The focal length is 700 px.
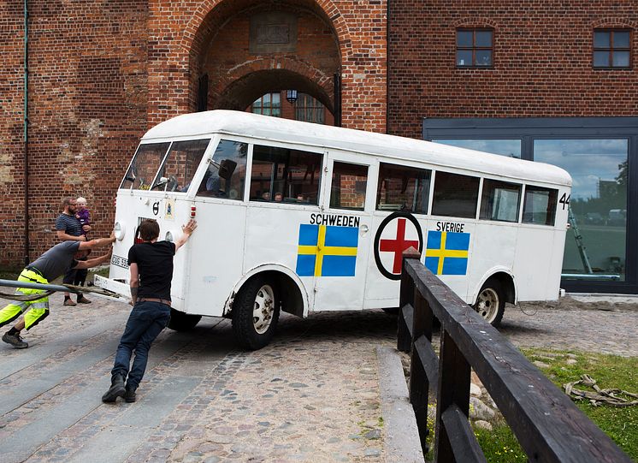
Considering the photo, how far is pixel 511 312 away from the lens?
43.5 ft

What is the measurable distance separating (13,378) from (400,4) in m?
11.7

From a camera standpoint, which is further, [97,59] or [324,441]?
[97,59]

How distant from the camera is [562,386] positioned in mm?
7039

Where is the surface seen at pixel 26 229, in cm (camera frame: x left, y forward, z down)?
(662, 1595, -4)

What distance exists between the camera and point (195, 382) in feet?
21.1

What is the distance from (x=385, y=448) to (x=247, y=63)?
12.6 m

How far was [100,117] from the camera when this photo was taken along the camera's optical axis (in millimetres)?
15734

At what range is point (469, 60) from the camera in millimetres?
15281

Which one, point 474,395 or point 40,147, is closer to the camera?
point 474,395

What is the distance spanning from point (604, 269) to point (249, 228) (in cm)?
1022

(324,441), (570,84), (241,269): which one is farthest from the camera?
(570,84)

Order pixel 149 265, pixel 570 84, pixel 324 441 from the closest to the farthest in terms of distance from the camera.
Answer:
pixel 324 441 < pixel 149 265 < pixel 570 84

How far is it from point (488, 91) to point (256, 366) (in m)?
10.2

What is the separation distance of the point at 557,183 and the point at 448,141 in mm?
4354

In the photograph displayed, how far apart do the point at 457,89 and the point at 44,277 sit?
10230mm

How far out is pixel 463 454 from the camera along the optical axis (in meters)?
2.90

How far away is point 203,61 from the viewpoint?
15758 millimetres

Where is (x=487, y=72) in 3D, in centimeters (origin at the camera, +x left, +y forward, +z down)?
(-364, 1524, -344)

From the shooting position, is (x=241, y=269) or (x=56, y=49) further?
(x=56, y=49)

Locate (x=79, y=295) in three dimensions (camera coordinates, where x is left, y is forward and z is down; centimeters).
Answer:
(330, 969, 88)

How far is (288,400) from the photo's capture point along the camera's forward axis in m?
5.81

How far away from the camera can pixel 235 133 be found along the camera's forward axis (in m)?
7.68
